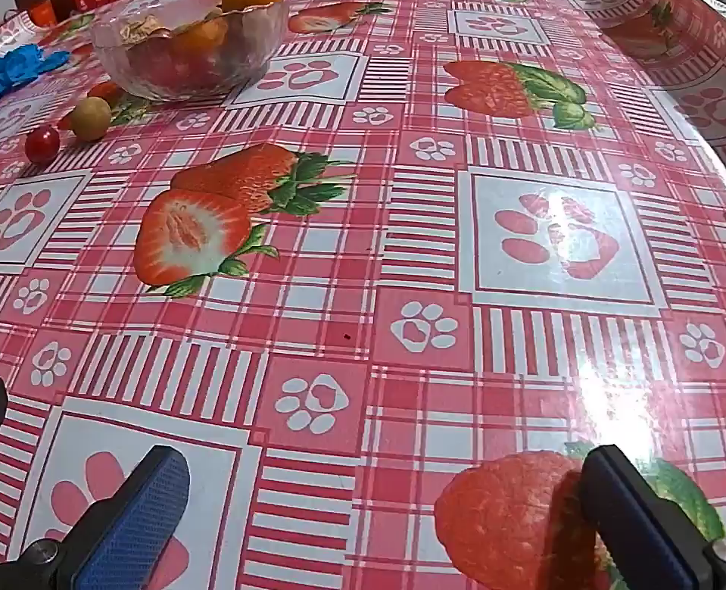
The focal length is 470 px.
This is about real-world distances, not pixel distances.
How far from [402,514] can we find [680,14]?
0.390 m

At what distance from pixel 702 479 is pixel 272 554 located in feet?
0.395

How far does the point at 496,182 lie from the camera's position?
182 mm

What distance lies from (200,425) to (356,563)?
0.186 ft

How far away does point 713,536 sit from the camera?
3.46 inches

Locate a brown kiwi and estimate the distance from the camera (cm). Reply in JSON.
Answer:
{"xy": [94, 117], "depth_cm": 21.6}

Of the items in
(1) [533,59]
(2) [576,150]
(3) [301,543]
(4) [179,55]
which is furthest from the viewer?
(1) [533,59]

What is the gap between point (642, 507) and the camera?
73mm

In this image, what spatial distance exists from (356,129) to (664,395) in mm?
170

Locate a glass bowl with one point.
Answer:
(191, 38)

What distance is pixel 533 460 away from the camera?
110 millimetres

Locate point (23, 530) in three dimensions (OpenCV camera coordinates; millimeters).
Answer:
(-103, 68, 98)

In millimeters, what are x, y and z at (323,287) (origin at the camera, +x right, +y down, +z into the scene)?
(-13, -2, 150)

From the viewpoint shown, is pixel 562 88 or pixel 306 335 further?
pixel 562 88

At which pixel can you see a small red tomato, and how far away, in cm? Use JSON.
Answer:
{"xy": [43, 144], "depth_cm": 21.0}

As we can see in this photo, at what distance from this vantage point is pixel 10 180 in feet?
0.713

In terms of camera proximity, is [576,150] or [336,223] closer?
[336,223]

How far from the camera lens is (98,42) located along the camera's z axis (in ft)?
0.714

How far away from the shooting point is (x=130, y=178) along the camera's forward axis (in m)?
0.198

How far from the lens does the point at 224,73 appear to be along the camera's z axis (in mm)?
234
